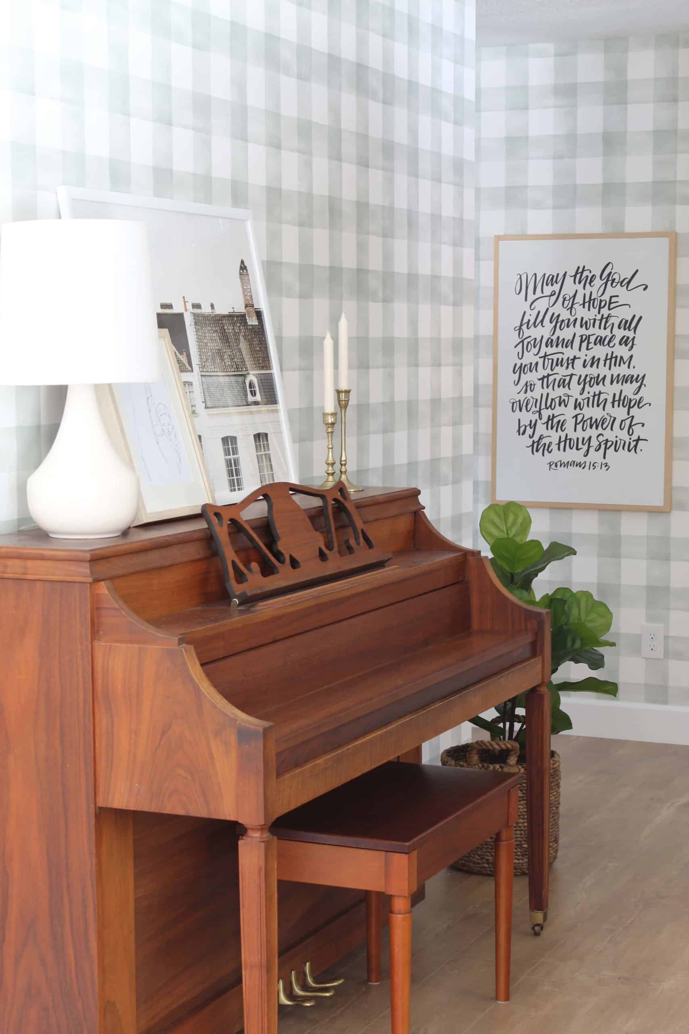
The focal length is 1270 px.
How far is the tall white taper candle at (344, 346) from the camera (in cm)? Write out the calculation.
Endpoints: (342, 313), (344, 390)
Actual size ≈ 18.0 cm
Size in pixels = sqrt((344 - 342)^2 + (390 - 313)^2) = 77 px
Depth = focal length * actual size / size in pixels = 1270 * 18.0 / 77 = 296.9 cm
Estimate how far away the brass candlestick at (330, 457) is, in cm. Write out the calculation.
Endpoints: (330, 412), (328, 487)
Actual size ≈ 17.5 cm
Size in pixels = sqrt((330 - 328)^2 + (487 - 412)^2) = 75 px
Depth = focal length * actual size / size in pixels = 1270 * 17.5 / 75 = 296.3 cm
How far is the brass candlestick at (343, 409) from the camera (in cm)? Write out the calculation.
Endpoints: (339, 388), (351, 492)
Actual size ≈ 24.8 cm
Size in pixels = sqrt((351 - 339)^2 + (492 - 388)^2) = 105 px
Depth = focal length * actual size / size in pixels = 1270 * 24.8 / 105 = 300.0 cm
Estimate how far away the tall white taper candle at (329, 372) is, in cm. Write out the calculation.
Endpoints: (329, 332), (329, 413)
Actual size ≈ 18.7 cm
Size in pixels = 413 - 332 = 81 px
Depth = focal length * actual size / size in pixels = 1270 * 18.7 / 81 = 293.2 cm
